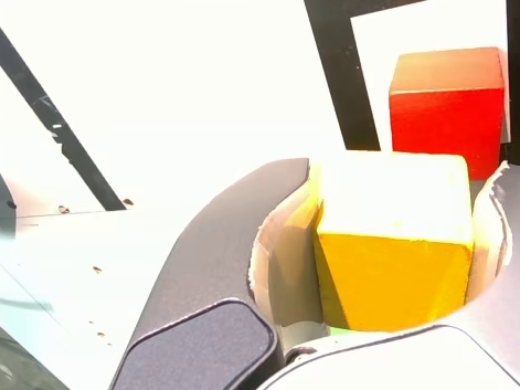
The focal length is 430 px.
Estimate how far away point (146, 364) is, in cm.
6.7
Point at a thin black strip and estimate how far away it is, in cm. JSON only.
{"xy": [64, 134], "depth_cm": 27.1}
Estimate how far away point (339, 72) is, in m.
0.200
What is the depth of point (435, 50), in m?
0.183
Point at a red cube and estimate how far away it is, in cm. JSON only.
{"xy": [447, 93], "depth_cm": 15.3}
